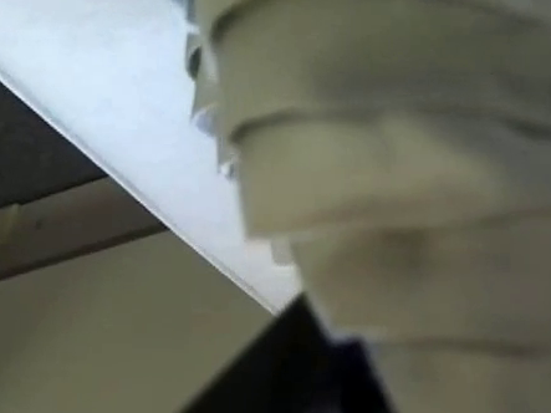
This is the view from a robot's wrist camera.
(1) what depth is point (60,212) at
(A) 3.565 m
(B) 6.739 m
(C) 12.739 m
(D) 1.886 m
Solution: (D)
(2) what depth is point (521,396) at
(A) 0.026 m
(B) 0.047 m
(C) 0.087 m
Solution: (C)
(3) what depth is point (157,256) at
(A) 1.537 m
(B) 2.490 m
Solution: (A)
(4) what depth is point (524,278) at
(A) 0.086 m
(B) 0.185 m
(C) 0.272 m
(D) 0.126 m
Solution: (A)
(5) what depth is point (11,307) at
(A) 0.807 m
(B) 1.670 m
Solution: (B)
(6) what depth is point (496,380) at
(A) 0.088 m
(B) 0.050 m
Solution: (A)
